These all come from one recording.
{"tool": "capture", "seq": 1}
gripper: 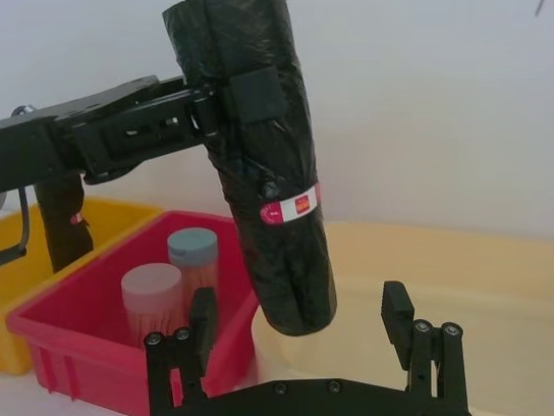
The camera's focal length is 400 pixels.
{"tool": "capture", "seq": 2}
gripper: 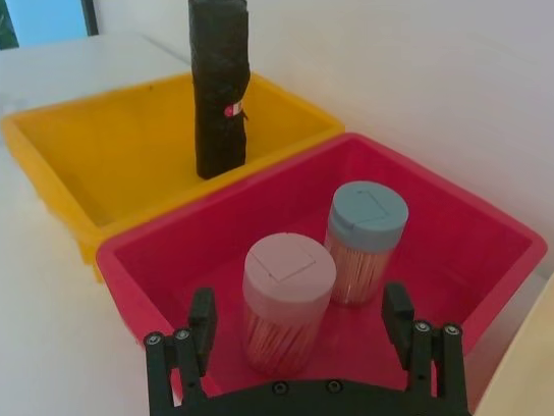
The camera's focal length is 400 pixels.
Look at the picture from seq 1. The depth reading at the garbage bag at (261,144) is 16 centimeters.
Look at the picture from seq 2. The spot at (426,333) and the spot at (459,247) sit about 18 centimeters from each other.
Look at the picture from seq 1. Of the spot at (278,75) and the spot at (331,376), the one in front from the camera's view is the spot at (278,75).
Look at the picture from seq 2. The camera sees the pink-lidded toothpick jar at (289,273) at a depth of 21 centimeters.
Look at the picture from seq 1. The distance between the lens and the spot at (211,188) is 54 centimeters.
